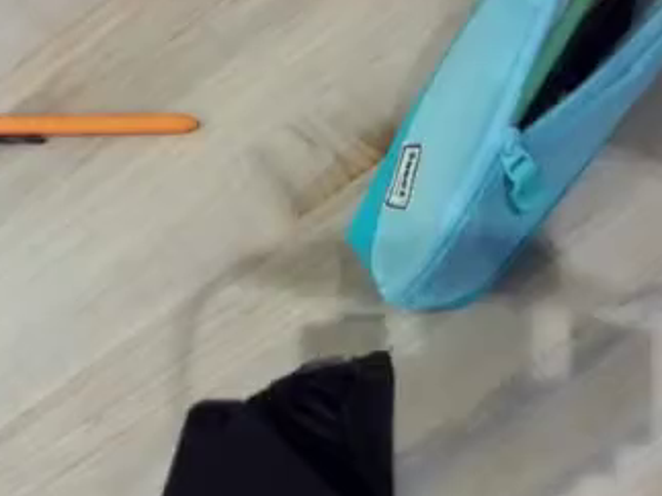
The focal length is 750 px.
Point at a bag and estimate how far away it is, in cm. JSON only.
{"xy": [505, 134], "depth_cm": 31.4}
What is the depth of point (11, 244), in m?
0.402
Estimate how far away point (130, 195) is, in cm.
40.4
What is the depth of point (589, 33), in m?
0.371
